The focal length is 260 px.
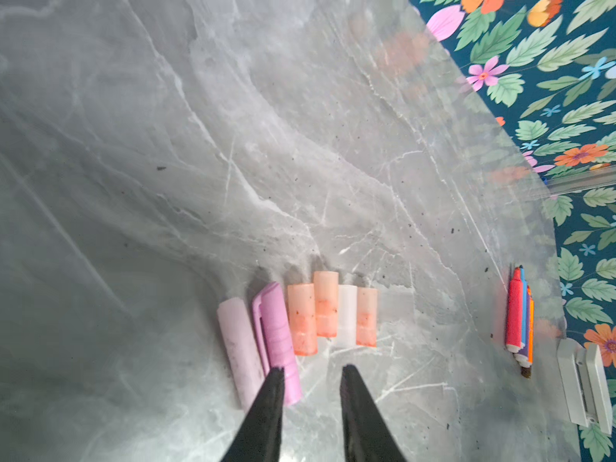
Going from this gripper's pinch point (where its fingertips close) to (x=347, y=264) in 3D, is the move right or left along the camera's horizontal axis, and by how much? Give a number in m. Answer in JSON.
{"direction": "right", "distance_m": 0.026}

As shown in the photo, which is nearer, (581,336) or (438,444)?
(438,444)

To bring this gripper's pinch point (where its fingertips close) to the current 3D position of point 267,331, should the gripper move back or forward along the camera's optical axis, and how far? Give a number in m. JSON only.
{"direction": "forward", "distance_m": 0.039}

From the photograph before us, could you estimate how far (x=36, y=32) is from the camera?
102 millimetres

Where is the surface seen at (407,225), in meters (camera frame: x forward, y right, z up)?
(0.237, 0.092, 0.005)

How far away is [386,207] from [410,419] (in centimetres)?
16.3

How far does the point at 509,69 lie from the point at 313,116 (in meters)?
0.418

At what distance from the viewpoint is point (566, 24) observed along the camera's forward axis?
0.337m

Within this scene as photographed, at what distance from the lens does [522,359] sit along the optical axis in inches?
13.71

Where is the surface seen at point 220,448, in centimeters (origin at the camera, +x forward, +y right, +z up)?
(11.9, -4.0, -9.4)

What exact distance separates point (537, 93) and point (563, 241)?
42.5 cm

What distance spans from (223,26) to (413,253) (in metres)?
0.213

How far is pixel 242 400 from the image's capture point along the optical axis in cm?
12.4

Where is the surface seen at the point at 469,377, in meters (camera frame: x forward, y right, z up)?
(0.272, 0.175, -0.148)

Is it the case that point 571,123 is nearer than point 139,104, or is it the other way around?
point 139,104

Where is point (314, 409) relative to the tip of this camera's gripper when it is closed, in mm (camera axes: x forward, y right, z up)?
(59, 2, -47)

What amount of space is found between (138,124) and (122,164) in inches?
0.76

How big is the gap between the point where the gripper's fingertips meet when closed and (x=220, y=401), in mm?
56

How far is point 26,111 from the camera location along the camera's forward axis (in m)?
0.097

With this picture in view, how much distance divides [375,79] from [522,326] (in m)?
0.366

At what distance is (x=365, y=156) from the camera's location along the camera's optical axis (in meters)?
0.213

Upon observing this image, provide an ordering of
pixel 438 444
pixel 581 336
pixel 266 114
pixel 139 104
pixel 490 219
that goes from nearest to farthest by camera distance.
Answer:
pixel 139 104 → pixel 266 114 → pixel 438 444 → pixel 490 219 → pixel 581 336

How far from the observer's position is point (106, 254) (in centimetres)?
10.5

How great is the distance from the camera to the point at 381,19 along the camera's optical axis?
0.256 meters

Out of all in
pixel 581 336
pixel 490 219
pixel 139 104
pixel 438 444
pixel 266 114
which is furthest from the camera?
pixel 581 336

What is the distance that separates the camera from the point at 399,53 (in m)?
0.270
